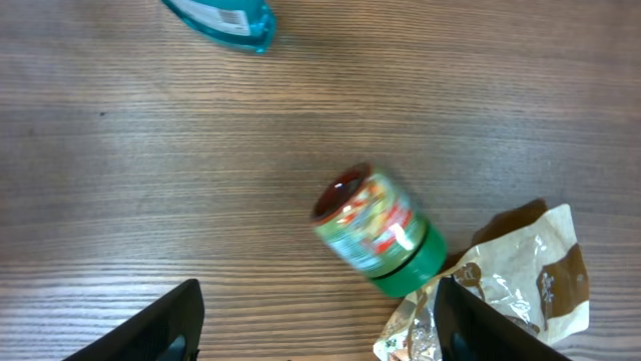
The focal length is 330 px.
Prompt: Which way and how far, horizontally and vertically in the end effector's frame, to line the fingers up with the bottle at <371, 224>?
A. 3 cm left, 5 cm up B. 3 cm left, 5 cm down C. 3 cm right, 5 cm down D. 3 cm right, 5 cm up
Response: C. 3 cm right, 5 cm down

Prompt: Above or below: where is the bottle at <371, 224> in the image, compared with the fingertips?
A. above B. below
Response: A. above

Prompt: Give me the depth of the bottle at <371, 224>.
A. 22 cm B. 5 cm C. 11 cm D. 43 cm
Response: A. 22 cm

